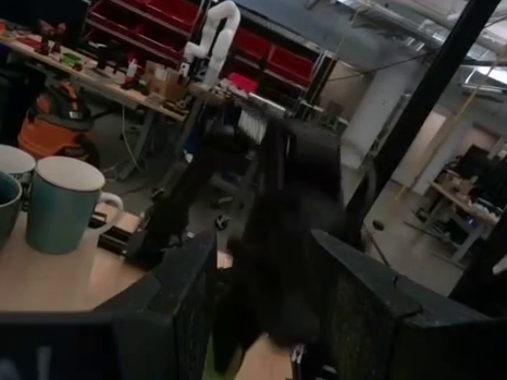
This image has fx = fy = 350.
**Question:** Whether the teal mug near (x=66, y=195) is to the gripper's right. Answer yes or no.
**Answer:** no

**Question:** What is the forward (approach-axis) distance from the jaw tips to the teal mug near (x=66, y=195), in cm? Use a full sentence.
**Answer:** The teal mug near (x=66, y=195) lies ahead of the gripper tips, along the gripper axis, by 33.9 centimeters.

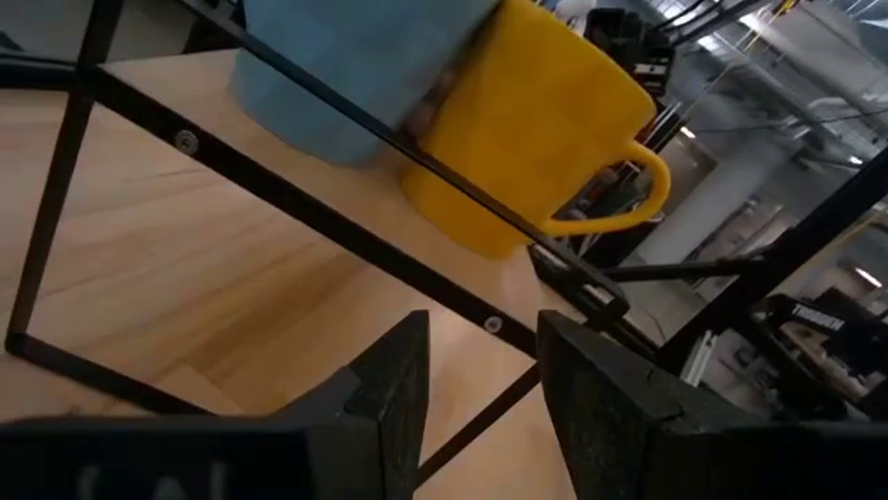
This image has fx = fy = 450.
**Question:** Whether the blue mug near (x=378, y=47) is to the gripper's right. Answer yes or no.
**Answer:** no

**Question:** What is the forward (approach-axis) distance from the jaw tips to the blue mug near (x=378, y=47), in cm? Use a full sentence.
**Answer:** The blue mug near (x=378, y=47) lies ahead of the gripper tips, along the gripper axis, by 8.3 centimeters.

